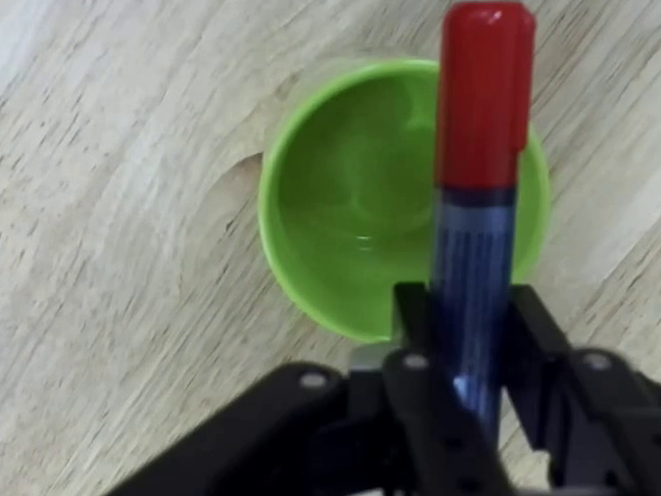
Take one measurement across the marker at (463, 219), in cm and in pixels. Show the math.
Physical size ≈ 1.6 cm
Edge pixels: (436, 218), (513, 223)
Apparent size = sqrt((513 - 436)^2 + (223 - 218)^2) = 77 px
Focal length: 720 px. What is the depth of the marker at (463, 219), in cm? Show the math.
Depth = focal length * physical size / apparent size = 720 * 1.6 / 77 = 15.0 cm
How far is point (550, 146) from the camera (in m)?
0.304
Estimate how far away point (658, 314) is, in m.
0.334
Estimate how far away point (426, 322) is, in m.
0.147
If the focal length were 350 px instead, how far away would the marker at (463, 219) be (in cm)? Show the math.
Depth = focal length * physical size / apparent size = 350 * 1.6 / 77 = 7.3 cm
